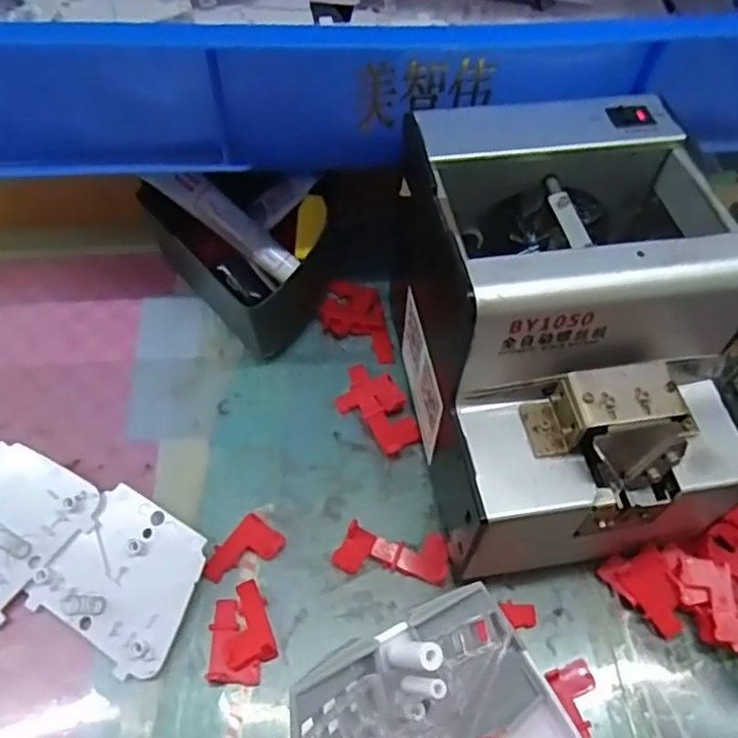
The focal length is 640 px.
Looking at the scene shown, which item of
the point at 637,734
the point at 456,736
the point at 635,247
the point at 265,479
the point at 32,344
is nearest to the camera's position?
the point at 456,736

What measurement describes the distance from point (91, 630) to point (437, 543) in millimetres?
169

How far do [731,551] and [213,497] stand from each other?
0.265 meters

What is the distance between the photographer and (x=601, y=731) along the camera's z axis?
0.282 m

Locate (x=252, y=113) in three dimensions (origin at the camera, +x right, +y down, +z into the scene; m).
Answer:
(-0.057, -0.124, 0.312)

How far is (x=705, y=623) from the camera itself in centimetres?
29.9

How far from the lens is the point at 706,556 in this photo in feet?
1.037

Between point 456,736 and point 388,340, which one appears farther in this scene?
point 388,340

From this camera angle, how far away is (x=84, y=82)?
11.43 inches

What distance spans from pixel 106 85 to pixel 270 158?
8.2cm

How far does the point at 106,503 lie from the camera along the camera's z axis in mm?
318

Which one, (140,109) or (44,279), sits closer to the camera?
(140,109)

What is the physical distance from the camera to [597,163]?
299 millimetres

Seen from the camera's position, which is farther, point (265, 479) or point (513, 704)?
point (265, 479)

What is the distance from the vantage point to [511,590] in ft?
1.038

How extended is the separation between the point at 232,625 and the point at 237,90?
25.1 centimetres

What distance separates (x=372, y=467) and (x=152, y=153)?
7.84 inches

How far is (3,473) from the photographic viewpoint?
0.322m

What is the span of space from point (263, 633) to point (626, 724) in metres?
0.166

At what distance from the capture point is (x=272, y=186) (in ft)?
1.363

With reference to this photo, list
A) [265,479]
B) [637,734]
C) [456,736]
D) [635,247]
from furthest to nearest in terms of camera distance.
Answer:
[265,479] → [637,734] → [635,247] → [456,736]

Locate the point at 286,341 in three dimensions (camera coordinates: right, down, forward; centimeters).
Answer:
(-5.1, -1.7, 39.2)

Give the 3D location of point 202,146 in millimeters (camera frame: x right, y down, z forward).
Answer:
(-83, -111, 320)
